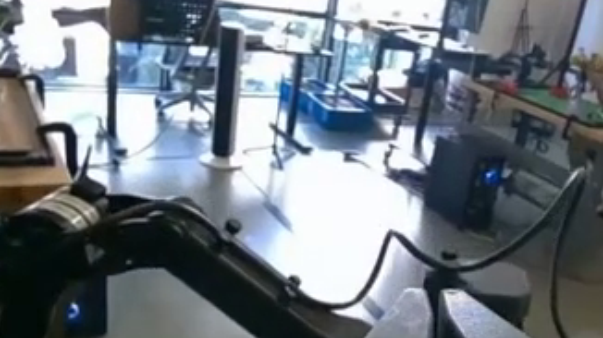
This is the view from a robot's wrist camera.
the spot at pixel (576, 78) distance from lens (cm): 344
the spot at pixel (504, 34) camera depth (cm): 416
the spot at pixel (189, 106)/the spot at pixel (165, 276) closer to camera: spot at pixel (165, 276)
range to the spot at pixel (598, 292) (cm): 298
the spot at pixel (269, 95) camera range (cm): 495
distance from camera to the spot at pixel (357, 6) (cm): 498
Euclidean the spot at pixel (357, 6)–the spot at pixel (504, 34) (cm): 131
